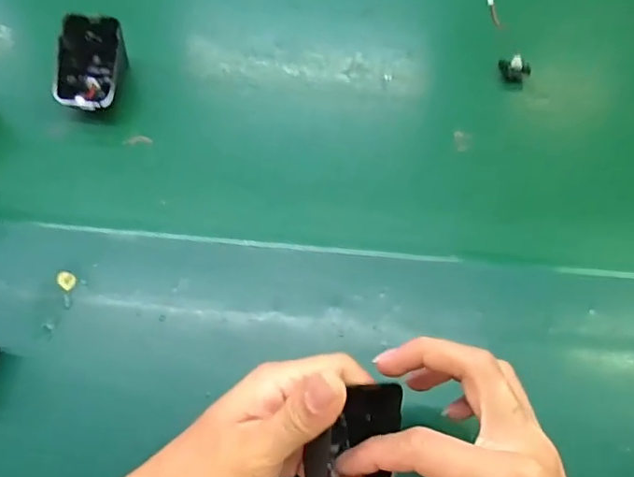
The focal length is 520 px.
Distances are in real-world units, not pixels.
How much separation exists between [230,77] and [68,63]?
340 millimetres

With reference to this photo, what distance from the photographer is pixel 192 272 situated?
1.154ft

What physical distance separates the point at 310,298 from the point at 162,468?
0.142 m

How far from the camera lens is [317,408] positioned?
219 mm

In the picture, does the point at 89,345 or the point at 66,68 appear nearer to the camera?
the point at 89,345

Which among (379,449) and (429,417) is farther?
(429,417)

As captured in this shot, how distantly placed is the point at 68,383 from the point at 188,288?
0.093 m

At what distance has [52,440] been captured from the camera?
1.037 ft

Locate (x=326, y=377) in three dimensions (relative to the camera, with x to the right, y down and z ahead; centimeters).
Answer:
(0.4, 5.9, 21.7)

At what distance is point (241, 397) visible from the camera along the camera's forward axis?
24.8 centimetres

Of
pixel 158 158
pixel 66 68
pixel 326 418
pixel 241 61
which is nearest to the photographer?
pixel 326 418

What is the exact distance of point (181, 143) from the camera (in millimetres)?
793

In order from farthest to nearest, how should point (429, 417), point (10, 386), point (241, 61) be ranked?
point (241, 61) > point (10, 386) > point (429, 417)

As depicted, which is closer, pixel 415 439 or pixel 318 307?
pixel 415 439

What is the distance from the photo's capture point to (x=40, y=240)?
36.7cm

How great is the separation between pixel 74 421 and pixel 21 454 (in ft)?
0.113

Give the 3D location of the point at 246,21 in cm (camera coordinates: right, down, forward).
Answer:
(-9.1, -27.9, 71.2)

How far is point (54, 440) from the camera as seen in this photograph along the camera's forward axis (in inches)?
12.43

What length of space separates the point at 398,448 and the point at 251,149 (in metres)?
0.640

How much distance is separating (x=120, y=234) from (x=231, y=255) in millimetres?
78

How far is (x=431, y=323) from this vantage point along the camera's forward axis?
1.113ft

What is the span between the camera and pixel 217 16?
0.708m

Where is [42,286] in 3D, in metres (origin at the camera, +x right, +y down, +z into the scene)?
(-0.180, 0.033, 0.350)
